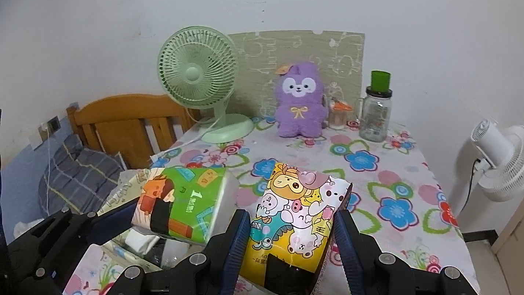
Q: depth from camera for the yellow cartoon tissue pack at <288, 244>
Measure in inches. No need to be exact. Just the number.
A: 4
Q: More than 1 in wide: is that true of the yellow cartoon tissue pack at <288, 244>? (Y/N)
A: Y.
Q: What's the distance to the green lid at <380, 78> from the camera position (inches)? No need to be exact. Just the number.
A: 20
